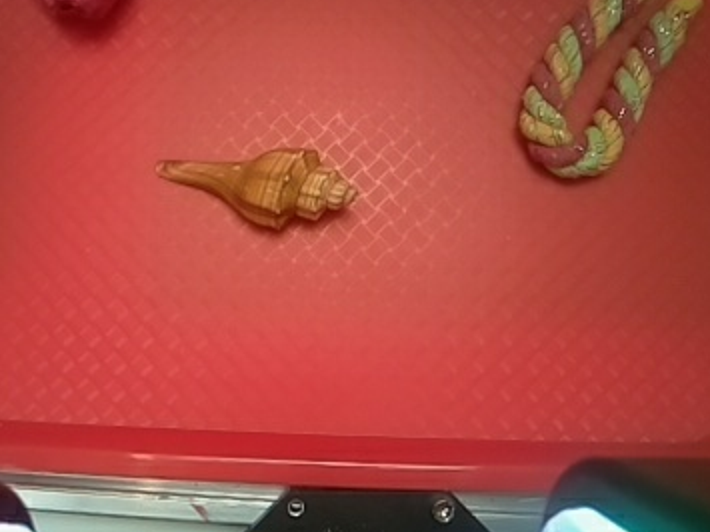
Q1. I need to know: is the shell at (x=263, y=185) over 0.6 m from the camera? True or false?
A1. False

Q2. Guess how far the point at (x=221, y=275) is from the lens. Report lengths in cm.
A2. 28.6

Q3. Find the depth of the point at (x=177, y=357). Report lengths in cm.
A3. 28.1

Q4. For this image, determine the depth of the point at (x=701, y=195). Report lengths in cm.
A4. 31.0

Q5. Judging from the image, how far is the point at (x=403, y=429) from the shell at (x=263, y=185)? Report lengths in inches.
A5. 4.7

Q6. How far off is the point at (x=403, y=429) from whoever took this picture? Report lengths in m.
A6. 0.287

